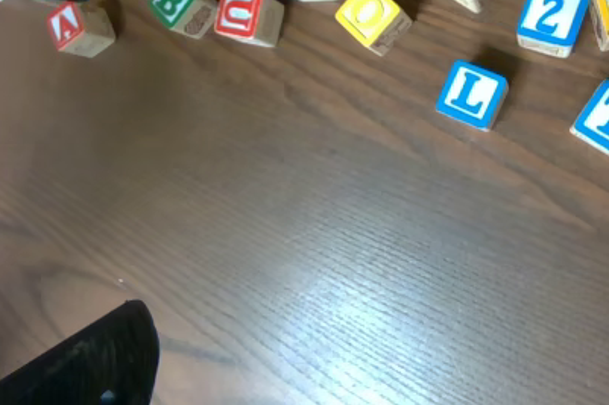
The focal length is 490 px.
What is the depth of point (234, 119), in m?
0.347
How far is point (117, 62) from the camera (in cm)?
38.0
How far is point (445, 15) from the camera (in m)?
0.302
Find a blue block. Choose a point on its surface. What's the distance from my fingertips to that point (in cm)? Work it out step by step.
Where the fingertips would meet: pixel (375, 328), depth ≈ 9.5 cm
Blue block: pixel (474, 91), depth ≈ 26.6 cm
Ahead = object depth − fingertip depth = 26.6 − 9.5 = 17.1 cm
Right of the fingertips ≈ 5.3 cm
Down from the fingertips ≈ -6.5 cm
Straight-line distance = √(ahead² + right² + down²) = √(17.1² + 5.3² + (-6.5)²) = 19.0 cm
